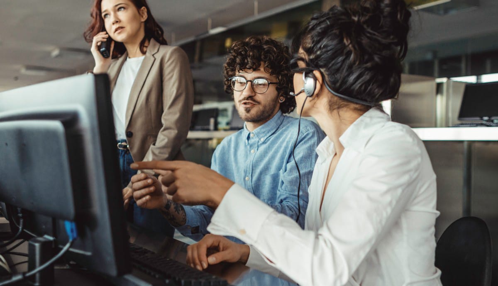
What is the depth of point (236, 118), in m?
5.20
